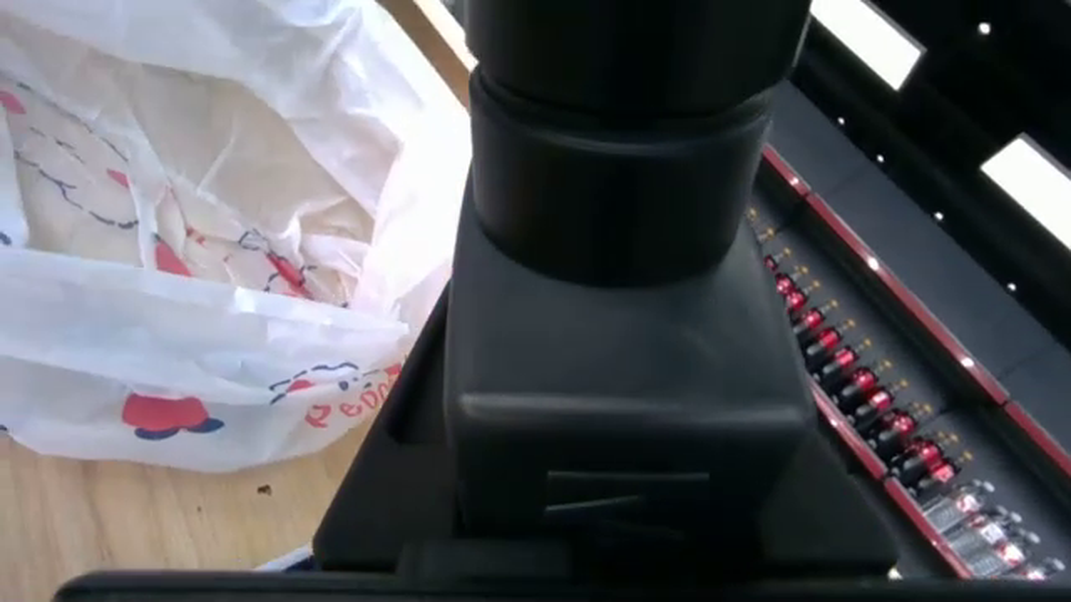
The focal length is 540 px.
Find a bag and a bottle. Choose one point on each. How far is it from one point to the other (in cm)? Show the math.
Bag: pixel (236, 132), depth: about 35.7 cm
Bottle: pixel (961, 504), depth: about 164.0 cm
Offset across the image: about 168.6 cm
Depth offset = 164.0 - 35.7 = 128.3 cm
Straight-line distance = sqrt(offset across the image^2 + depth offset^2) = sqrt(168.6^2 + 128.3^2) = 211.9 cm
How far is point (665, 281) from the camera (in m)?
0.067
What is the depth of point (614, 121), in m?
0.056
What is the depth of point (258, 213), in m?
0.344
